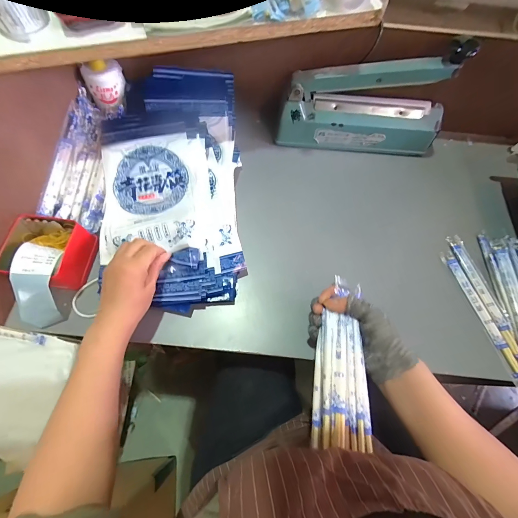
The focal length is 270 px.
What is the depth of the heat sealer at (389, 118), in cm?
47.4
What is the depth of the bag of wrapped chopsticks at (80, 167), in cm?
47.1
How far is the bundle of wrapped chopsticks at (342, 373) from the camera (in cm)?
33.6
